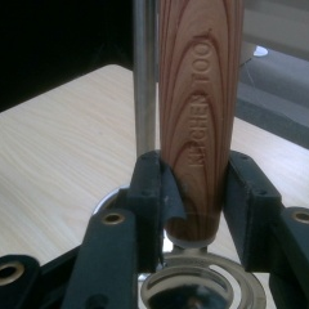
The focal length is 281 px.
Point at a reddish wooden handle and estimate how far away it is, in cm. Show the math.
Pixel: (201, 96)
Endpoints: (160, 122), (232, 122)
Size in the image = 232 - 160 = 72 px
Real size ≈ 2.3 cm
Distance = focal length * real size / size in the image = 281 * 2.3 / 72 = 9.0 cm
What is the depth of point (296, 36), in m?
1.420
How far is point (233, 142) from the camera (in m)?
0.481
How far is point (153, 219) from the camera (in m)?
0.076
